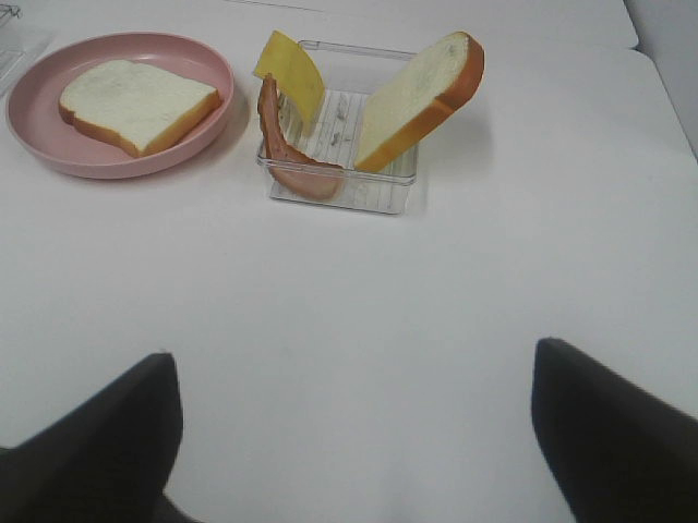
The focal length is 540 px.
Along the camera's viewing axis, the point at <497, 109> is 58 cm out.
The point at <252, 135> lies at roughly 53 cm from the camera.
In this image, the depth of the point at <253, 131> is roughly 54 cm.
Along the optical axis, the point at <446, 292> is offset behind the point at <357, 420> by 7 cm.
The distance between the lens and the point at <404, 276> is 43 cm.
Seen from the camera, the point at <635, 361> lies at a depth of 39 cm.
